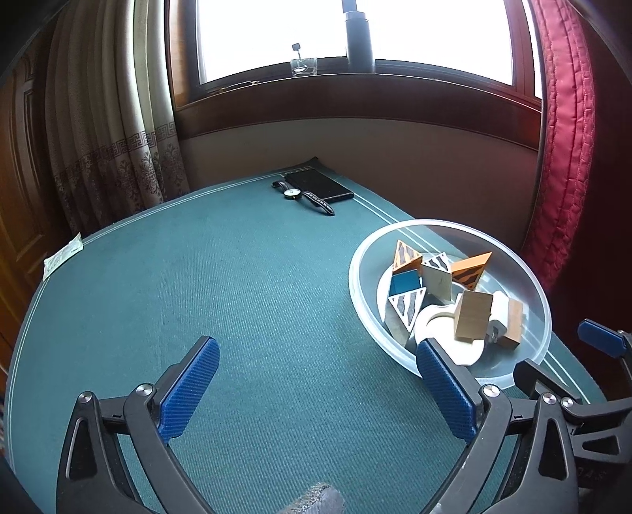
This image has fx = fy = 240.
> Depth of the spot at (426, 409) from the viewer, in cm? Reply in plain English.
The estimated depth of the spot at (426, 409) from the camera is 14.8 cm.
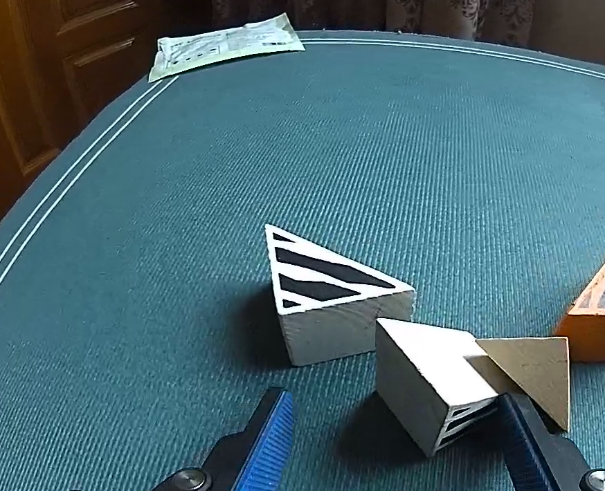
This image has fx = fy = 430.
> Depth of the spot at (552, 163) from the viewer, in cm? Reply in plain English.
The estimated depth of the spot at (552, 163) from the camera is 21.1 cm.
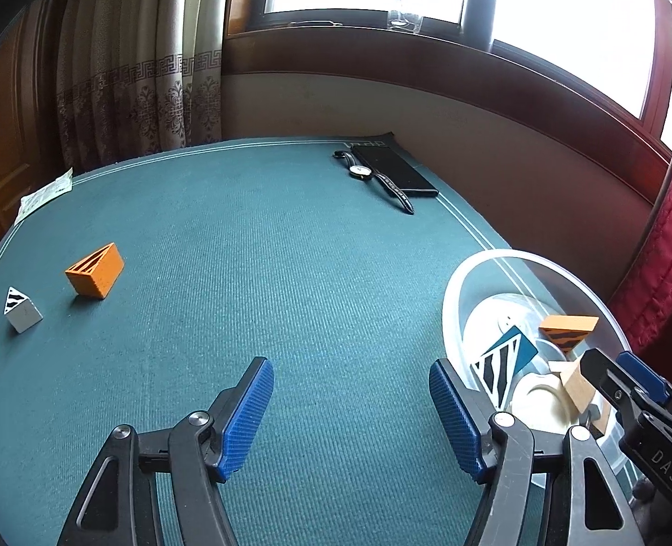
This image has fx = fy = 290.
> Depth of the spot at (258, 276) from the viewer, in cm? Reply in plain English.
The estimated depth of the spot at (258, 276) from the camera is 22.5 cm.
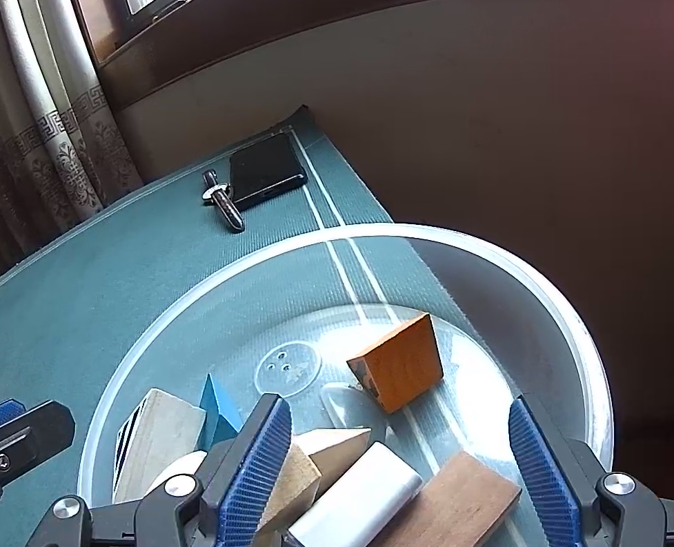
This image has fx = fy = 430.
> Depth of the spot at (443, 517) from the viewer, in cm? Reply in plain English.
The estimated depth of the spot at (443, 517) from the camera is 11.7 cm.
